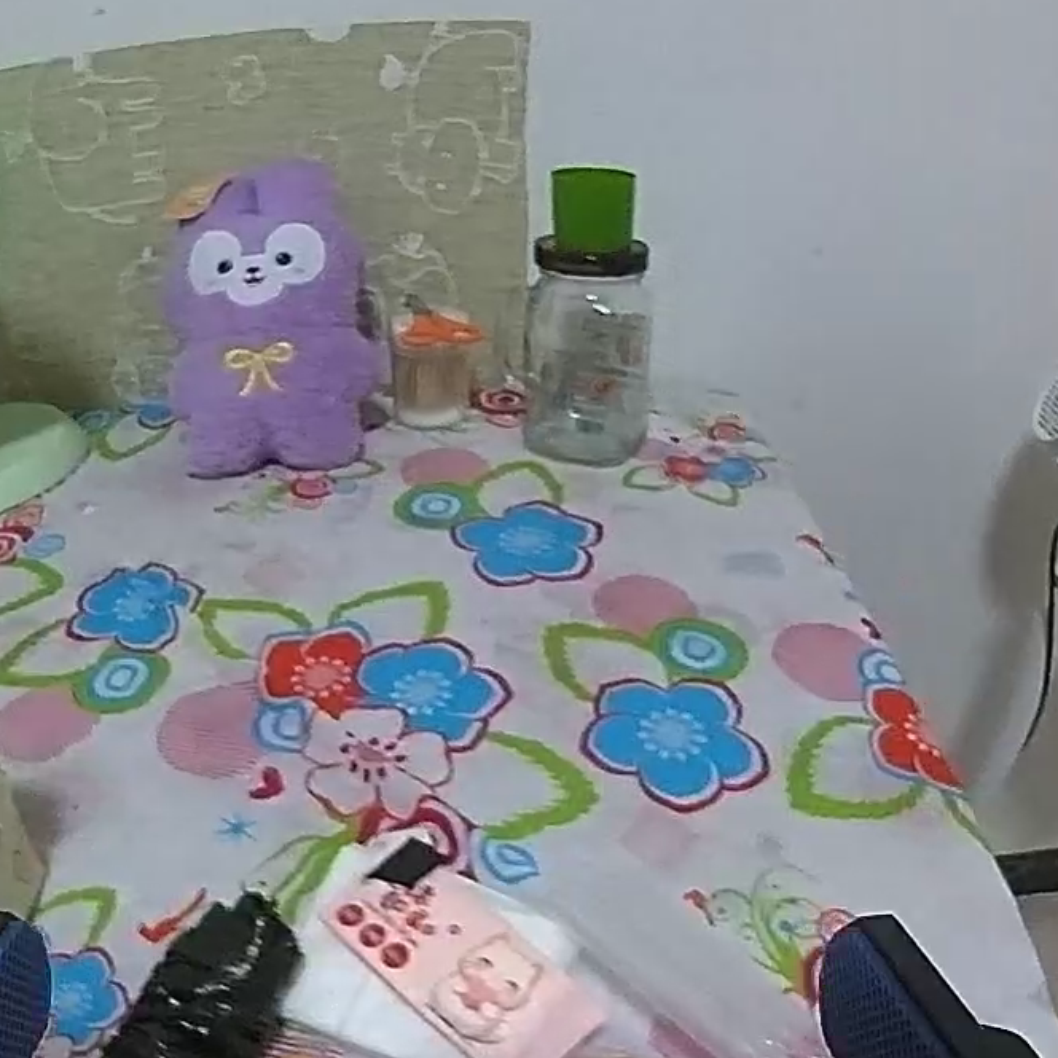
Q: Suppose someone stood far beyond both objects, looking straight back toward the camera. Which would be farther from them, the fuzzy purple plush toy or the pink pouch?
Options: the fuzzy purple plush toy | the pink pouch
A: the pink pouch
Q: Is the pink pouch less likely than the fuzzy purple plush toy to fit entirely within the robot hand?
Options: yes | no
A: no
Q: If this photo were flipped upside down, would the pink pouch appear below the fuzzy purple plush toy?
Options: yes | no
A: no
Q: With y measured upward from the image's bottom edge, which of the pink pouch or the fuzzy purple plush toy comes first when sorting by y ascending?
Options: the pink pouch | the fuzzy purple plush toy
A: the pink pouch
Q: If the pink pouch and the fuzzy purple plush toy swapped places, would the pink pouch look smaller to the camera afterward?
Options: no | yes
A: yes
Q: If a lidar swept both from the same distance, which of the pink pouch or the fuzzy purple plush toy would it hit with fewer beams?
Options: the fuzzy purple plush toy | the pink pouch
A: the pink pouch
